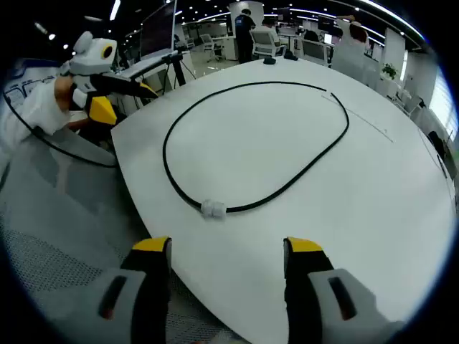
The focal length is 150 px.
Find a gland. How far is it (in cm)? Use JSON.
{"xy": [213, 209], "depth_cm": 19.7}
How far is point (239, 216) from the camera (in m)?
0.195
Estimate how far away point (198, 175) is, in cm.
24.2
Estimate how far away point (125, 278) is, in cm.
4.2
